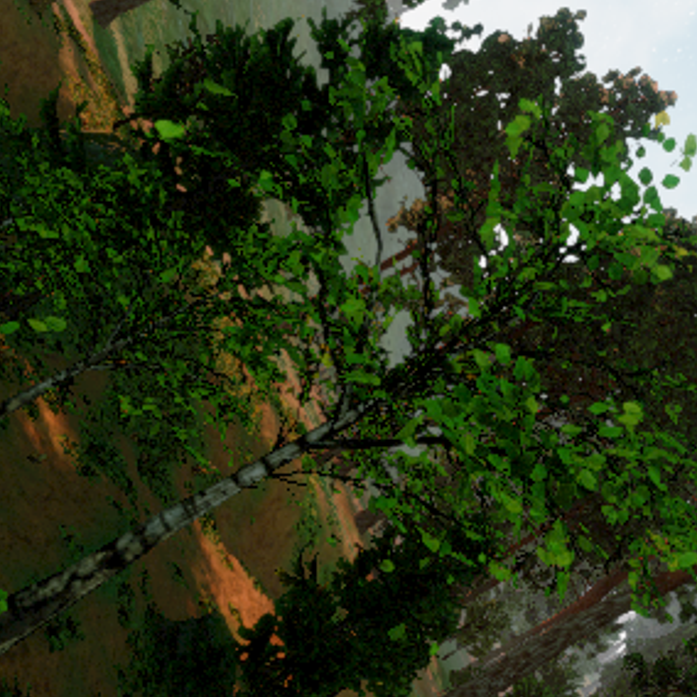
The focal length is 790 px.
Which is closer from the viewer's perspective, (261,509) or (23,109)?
(23,109)

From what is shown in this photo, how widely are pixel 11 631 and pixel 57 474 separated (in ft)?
22.2

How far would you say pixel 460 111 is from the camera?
43.5 m

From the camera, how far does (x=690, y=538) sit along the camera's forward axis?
14.3 metres

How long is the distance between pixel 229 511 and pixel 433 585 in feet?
38.6

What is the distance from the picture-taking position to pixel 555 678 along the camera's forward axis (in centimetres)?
6480

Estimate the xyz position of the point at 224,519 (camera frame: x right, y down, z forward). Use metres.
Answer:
(-4.65, 6.81, 31.62)

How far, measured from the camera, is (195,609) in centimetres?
2355

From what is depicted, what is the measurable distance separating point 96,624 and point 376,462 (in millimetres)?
10814

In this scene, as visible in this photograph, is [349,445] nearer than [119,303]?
Yes

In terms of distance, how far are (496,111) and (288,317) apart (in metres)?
32.2

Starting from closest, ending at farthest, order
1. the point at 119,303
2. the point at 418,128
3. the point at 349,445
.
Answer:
1. the point at 349,445
2. the point at 119,303
3. the point at 418,128

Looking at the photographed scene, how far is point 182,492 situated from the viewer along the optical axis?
2856 cm

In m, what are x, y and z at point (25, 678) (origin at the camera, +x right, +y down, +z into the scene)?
(-5.37, 5.67, 14.03)

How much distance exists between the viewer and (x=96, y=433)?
23.3 metres

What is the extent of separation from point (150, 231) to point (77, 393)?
9.99 meters

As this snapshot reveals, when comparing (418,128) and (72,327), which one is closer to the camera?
(72,327)

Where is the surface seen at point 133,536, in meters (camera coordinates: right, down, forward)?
(-3.42, 3.13, 13.42)

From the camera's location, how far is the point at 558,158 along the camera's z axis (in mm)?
13698

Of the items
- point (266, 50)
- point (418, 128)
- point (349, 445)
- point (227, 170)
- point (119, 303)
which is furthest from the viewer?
point (418, 128)

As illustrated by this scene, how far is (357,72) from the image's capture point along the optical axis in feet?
40.9

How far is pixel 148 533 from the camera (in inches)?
528

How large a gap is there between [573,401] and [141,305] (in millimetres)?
38328
